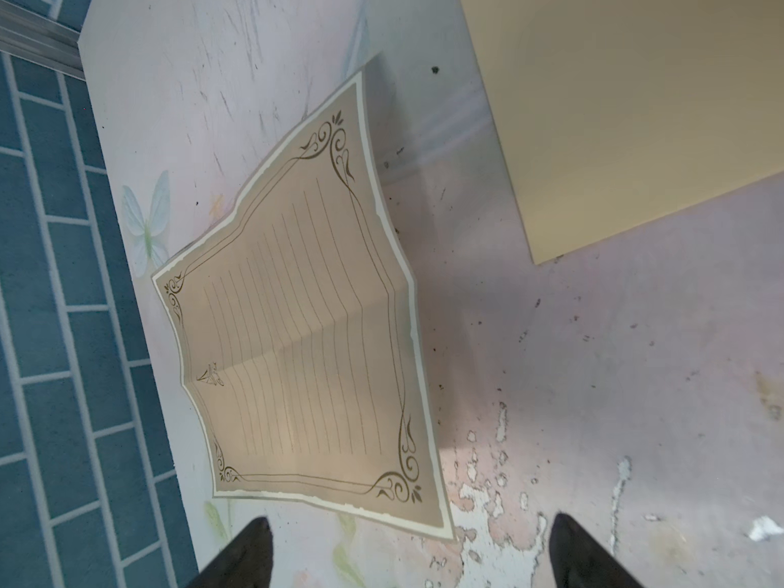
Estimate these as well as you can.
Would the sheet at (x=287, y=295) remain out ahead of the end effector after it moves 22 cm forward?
no
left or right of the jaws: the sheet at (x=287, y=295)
left
